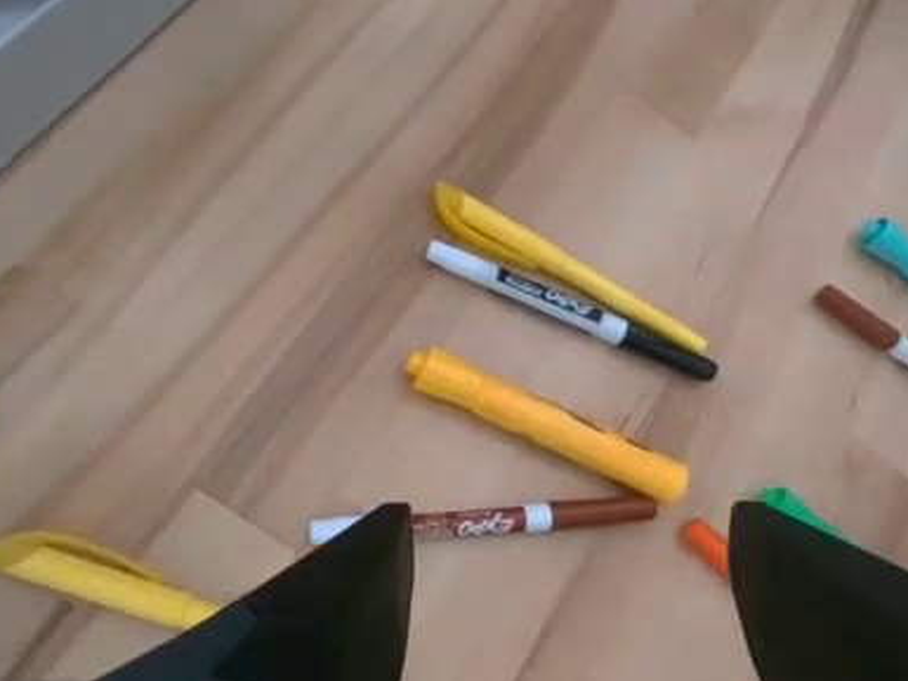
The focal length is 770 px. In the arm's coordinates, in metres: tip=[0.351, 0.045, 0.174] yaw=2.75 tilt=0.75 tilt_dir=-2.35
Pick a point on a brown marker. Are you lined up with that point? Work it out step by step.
Brown marker: pixel (553, 517)
Where the gripper would land if lowered vertically: (369, 623)
Gap right in the picture ≈ 0.067 m
Gap up in the picture ≈ 0.040 m
Picture right, in the arm's axes = (cos(yaw), sin(yaw)) = (cos(2.75), sin(2.75)) = (-0.924, 0.382)
Picture up, in the arm's axes = (-sin(yaw), cos(yaw)) = (-0.382, -0.924)
Move = gap right × picture right + gap up × picture up = 0.067 × (-0.924, 0.382) + 0.040 × (-0.382, -0.924) = (-0.077, -0.011) m
New position = tip + move = (0.351, 0.045) + (-0.077, -0.011) = (0.274, 0.034) m
Distance to move = √((-0.077)² + (-0.011)²) = 0.078 m
Lined up (within 0.02 m)? 0.078 ≥ 0.02, so no
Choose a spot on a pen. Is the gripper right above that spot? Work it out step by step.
Pen: pixel (557, 305)
Where the gripper would land if lowered vertically: (369, 623)
Gap right in the picture ≈ 0.068 m
Gap up in the picture ≈ 0.130 m
Picture right, in the arm's axes = (cos(yaw), sin(yaw)) = (cos(2.75), sin(2.75)) = (-0.924, 0.382)
Picture up, in the arm's axes = (-sin(yaw), cos(yaw)) = (-0.382, -0.924)
Move = gap right × picture right + gap up × picture up = 0.068 × (-0.924, 0.382) + 0.130 × (-0.382, -0.924) = (-0.112, -0.094) m
New position = tip + move = (0.351, 0.045) + (-0.112, -0.094) = (0.239, -0.049) m
Distance to move = √((-0.112)² + (-0.094)²) = 0.146 m
Lined up (within 0.02 m)? 0.146 ≥ 0.02, so no
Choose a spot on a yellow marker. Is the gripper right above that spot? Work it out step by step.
Yellow marker: pixel (446, 378)
Where the gripper would land if lowered vertically: (369, 623)
Gap right in the picture ≈ 0.020 m
Gap up in the picture ≈ 0.090 m
Picture right, in the arm's axes = (cos(yaw), sin(yaw)) = (cos(2.75), sin(2.75)) = (-0.924, 0.382)
Picture up, in the arm's axes = (-sin(yaw), cos(yaw)) = (-0.382, -0.924)
Move = gap right × picture right + gap up × picture up = 0.020 × (-0.924, 0.382) + 0.090 × (-0.382, -0.924) = (-0.053, -0.076) m
New position = tip + move = (0.351, 0.045) + (-0.053, -0.076) = (0.298, -0.031) m
Distance to move = √((-0.053)² + (-0.076)²) = 0.093 m
Lined up (within 0.02 m)? 0.093 ≥ 0.02, so no
